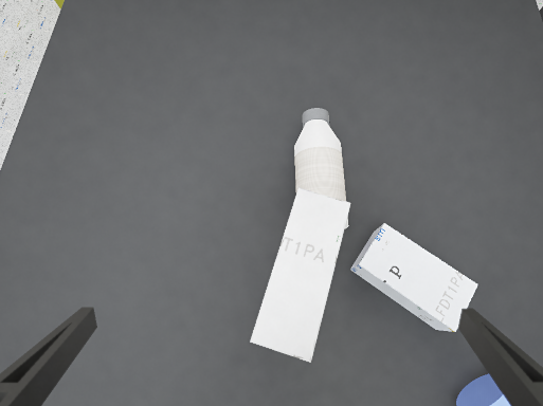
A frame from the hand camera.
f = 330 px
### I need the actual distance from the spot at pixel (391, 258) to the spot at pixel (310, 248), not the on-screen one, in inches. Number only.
7.4

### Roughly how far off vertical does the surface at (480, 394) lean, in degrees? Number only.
0

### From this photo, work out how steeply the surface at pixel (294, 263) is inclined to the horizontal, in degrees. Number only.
0

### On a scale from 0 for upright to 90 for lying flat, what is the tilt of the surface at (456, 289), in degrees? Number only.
90

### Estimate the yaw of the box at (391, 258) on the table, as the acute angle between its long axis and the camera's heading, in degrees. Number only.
52

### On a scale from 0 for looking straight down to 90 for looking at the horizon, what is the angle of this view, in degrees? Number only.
18

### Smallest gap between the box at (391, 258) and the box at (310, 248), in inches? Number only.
1.6

